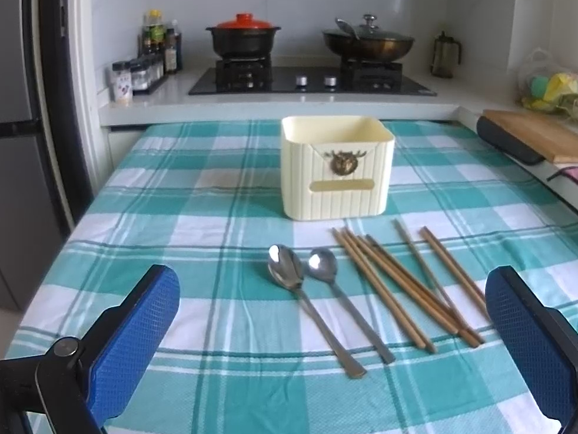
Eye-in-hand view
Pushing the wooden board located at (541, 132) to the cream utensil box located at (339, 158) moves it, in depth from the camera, closer
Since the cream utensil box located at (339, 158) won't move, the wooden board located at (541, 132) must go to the left in the image to meet it.
